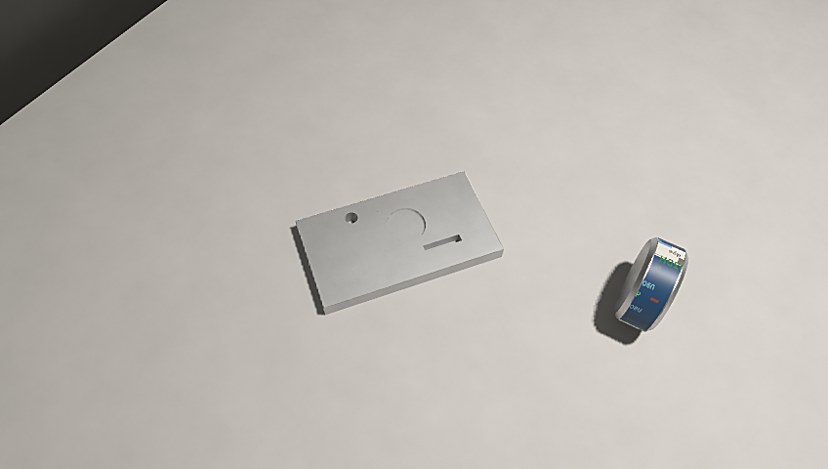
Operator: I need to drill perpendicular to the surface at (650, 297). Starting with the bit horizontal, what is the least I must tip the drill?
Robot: 43°
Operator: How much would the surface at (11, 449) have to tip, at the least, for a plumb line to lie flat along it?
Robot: 90°
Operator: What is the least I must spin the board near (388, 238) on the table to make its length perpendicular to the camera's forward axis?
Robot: 21°
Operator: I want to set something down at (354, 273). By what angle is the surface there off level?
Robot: 0°
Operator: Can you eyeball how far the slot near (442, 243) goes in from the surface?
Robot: 1 centimeter
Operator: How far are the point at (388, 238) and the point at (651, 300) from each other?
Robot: 25 centimeters
